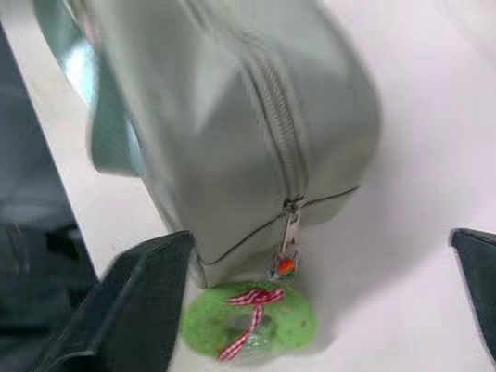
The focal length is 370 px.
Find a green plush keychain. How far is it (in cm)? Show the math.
Location: (216, 320)
Endpoints: (242, 283), (253, 352)
Size in pixels = √((253 - 242)² + (352 - 283)²) = 70 px
True size ≈ 4.1 cm
Depth = focal length × true size / size in pixels = 370 × 4.1 / 70 = 21.7 cm
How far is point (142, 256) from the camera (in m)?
0.075
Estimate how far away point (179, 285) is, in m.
0.091
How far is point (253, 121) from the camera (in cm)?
12.7
